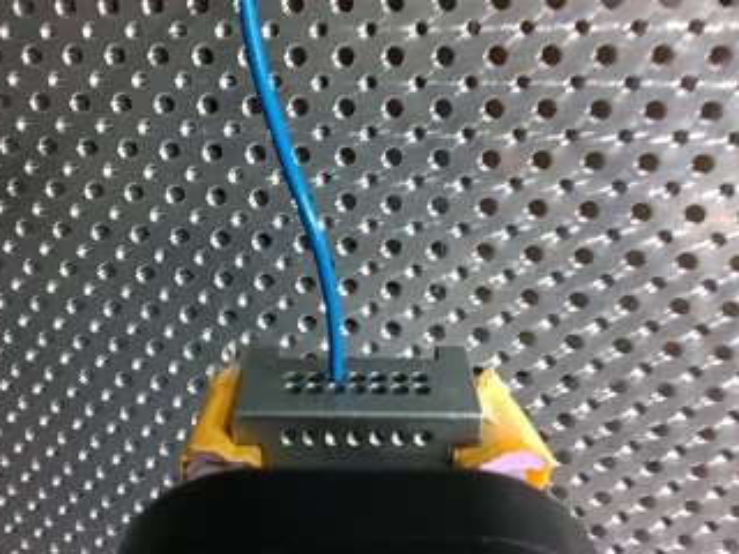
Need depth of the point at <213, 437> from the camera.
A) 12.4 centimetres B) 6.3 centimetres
A
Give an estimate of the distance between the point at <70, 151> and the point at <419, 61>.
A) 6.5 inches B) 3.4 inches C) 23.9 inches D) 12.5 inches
A
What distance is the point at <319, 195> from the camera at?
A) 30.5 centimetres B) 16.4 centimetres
A
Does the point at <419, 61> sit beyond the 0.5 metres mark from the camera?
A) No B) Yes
A
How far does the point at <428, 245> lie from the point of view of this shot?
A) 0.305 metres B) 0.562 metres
A
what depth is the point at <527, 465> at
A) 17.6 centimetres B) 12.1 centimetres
B
